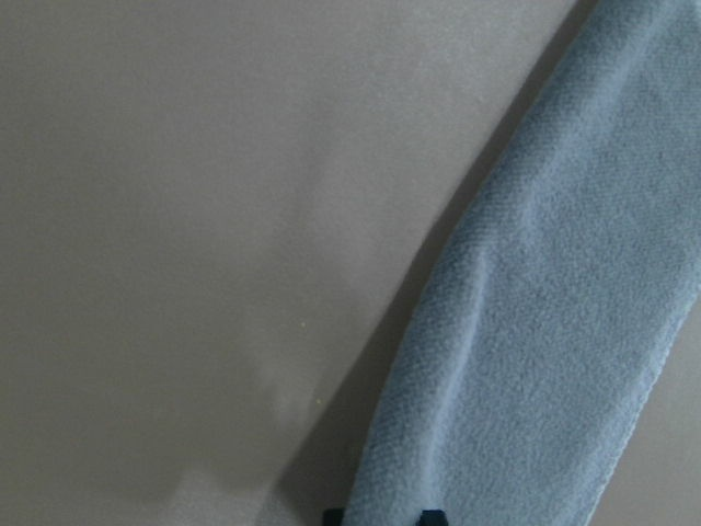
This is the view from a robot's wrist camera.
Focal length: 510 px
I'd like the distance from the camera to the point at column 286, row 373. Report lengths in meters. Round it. 0.15 m
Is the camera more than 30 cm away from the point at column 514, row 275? no
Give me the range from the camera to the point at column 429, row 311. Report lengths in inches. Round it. 7 in
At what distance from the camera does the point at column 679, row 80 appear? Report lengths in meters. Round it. 0.20 m
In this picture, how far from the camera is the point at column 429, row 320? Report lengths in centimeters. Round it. 16 cm
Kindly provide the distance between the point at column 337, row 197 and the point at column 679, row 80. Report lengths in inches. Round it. 6 in
